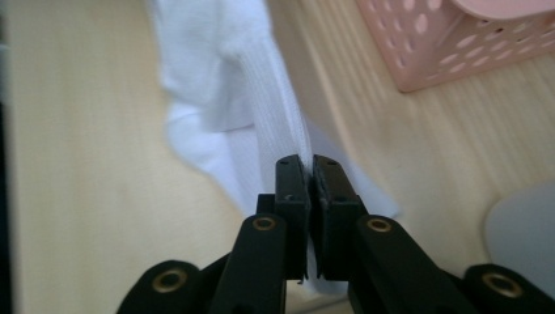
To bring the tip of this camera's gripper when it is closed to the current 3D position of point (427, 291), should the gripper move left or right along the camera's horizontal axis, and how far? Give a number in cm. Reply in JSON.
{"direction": "right", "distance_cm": 1.7}

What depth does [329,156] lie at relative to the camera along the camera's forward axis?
0.590 feet

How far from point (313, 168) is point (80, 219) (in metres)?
0.157

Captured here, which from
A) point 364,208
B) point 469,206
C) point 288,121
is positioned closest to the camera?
point 364,208

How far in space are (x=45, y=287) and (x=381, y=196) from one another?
20.5cm

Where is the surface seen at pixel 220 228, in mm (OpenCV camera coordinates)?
(-34, 43, 170)

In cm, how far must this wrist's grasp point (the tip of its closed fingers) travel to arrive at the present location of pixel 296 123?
2.0

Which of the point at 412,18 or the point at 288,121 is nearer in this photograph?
the point at 288,121

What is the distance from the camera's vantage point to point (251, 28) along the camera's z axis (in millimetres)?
129

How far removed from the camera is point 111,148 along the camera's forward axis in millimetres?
188

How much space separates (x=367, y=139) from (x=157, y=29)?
167 mm

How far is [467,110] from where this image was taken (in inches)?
7.22

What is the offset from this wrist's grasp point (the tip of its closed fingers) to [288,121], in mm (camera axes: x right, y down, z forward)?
(-4, -21, 2)

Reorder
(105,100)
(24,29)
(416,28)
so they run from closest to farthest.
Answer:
(416,28) → (105,100) → (24,29)

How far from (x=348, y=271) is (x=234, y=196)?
0.353ft

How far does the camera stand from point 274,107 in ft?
0.389

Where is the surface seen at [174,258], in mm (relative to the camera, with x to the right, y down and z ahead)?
(-60, 60, 167)

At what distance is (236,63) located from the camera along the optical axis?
14.5cm

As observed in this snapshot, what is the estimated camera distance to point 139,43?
211 mm

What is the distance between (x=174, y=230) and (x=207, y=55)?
10.9 cm

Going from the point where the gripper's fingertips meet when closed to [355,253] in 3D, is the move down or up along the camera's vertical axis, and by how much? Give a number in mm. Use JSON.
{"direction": "down", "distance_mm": 18}

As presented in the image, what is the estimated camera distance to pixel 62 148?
19.0 cm

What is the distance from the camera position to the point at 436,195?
169 millimetres

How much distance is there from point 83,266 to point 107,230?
24 millimetres

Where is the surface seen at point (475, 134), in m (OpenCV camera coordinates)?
(0.126, -0.014, 0.179)

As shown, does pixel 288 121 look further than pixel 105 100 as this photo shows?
No

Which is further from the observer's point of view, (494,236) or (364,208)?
(494,236)
